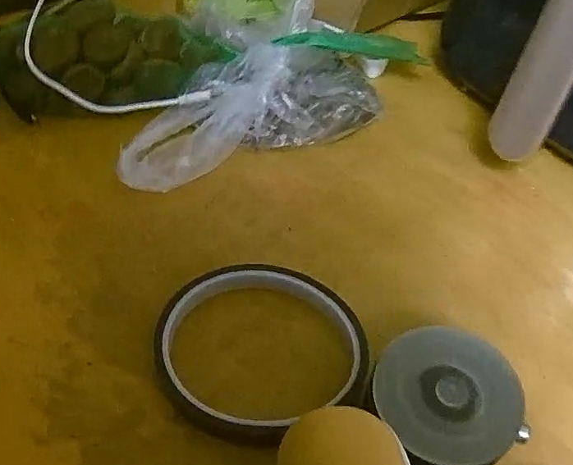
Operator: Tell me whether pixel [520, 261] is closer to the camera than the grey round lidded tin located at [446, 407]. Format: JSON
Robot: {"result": false}
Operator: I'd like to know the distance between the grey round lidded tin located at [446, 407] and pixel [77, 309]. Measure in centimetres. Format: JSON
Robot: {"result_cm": 16.8}
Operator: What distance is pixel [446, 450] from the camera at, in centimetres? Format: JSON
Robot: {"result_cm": 19.2}
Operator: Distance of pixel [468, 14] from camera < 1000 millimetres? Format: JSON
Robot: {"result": true}
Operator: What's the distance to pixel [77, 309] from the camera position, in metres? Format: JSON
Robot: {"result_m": 0.269}
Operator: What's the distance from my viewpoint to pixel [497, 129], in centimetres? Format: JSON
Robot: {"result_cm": 33.3}
